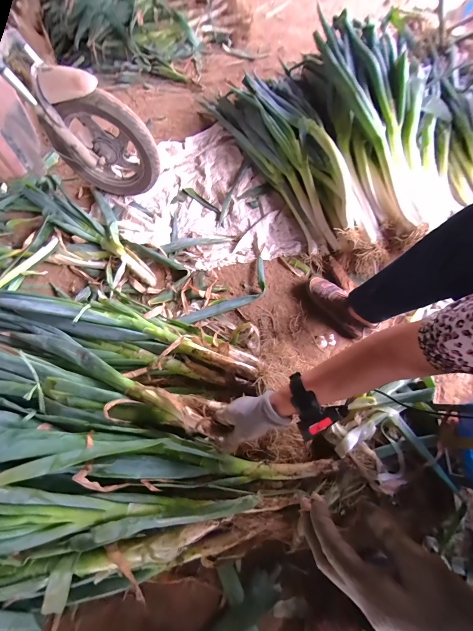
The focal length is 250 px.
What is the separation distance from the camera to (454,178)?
84.2 cm

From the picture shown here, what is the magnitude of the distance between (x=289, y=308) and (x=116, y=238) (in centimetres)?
65.8

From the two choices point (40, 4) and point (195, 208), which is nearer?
point (195, 208)

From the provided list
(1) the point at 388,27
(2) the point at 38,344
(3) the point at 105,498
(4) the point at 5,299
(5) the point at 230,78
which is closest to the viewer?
(3) the point at 105,498

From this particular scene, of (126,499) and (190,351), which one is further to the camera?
(190,351)

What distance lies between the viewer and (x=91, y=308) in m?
0.707

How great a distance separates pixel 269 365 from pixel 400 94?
3.048 feet

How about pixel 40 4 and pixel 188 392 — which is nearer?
pixel 188 392

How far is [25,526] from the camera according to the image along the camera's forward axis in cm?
43.9

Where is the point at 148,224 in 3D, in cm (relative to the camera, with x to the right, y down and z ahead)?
(-33.6, -34.8, 93.5)

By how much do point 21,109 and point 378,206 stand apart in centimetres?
116.7

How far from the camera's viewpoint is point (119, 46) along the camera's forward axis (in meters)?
1.347

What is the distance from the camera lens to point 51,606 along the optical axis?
0.452 meters

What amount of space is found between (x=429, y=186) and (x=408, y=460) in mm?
846

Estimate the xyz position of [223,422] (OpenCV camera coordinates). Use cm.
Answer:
(-2.4, 19.7, 45.2)

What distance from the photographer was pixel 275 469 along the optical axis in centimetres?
48.9

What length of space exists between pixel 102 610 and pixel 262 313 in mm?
759

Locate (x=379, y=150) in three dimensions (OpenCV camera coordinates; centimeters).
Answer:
(43.8, -50.7, 75.2)

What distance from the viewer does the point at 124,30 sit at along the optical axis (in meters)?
1.316

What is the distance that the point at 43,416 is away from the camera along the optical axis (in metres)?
0.528

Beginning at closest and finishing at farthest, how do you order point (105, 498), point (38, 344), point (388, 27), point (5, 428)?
point (105, 498) < point (5, 428) < point (38, 344) < point (388, 27)

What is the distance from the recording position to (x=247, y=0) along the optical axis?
1.424 meters

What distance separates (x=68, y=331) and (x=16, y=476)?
349 millimetres
